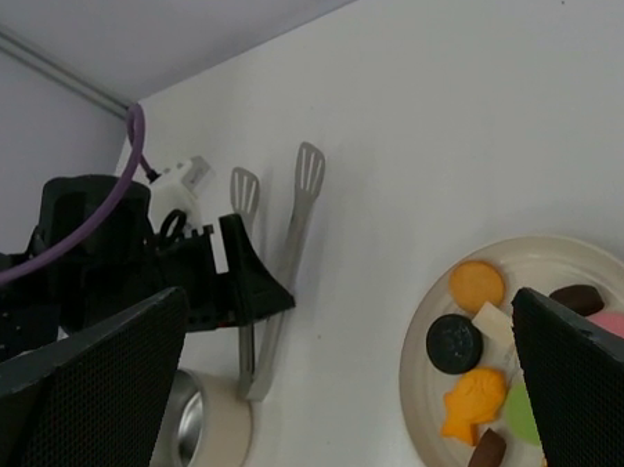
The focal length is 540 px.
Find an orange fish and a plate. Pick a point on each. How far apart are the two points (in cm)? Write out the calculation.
Orange fish: at (475, 402), depth ≈ 38.4 cm
Plate: at (545, 264), depth ≈ 40.3 cm
Gap in the image plane ≈ 11.2 cm
Depth gap = 40.3 - 38.4 = 1.9 cm
Distance = √(gap in the image plane² + depth gap²) = √(11.2² + 1.9²) = 11.4 cm
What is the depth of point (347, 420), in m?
0.47
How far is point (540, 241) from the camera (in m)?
0.40
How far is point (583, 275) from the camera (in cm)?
38.4
